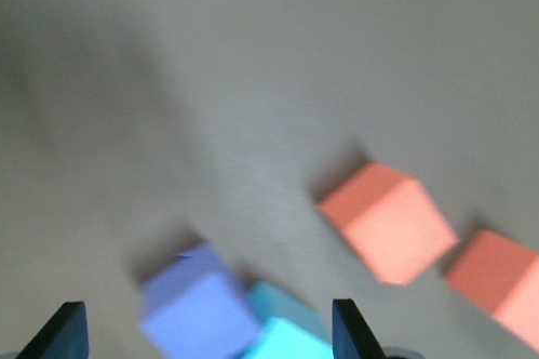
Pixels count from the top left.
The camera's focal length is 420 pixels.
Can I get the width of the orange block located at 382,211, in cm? 8.6 centimetres
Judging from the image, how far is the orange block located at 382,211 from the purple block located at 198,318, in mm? 145 millimetres
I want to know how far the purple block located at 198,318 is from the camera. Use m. 0.280 metres
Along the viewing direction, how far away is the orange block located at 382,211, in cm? 28.6 centimetres
